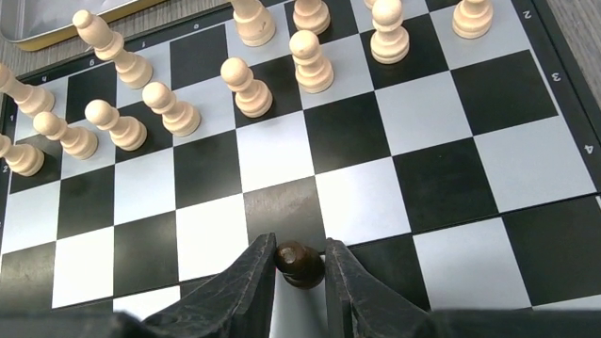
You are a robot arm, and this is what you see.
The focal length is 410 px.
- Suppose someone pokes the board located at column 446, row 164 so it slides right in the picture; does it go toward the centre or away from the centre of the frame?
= away from the centre
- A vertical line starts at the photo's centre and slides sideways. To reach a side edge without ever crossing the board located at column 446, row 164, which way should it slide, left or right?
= left
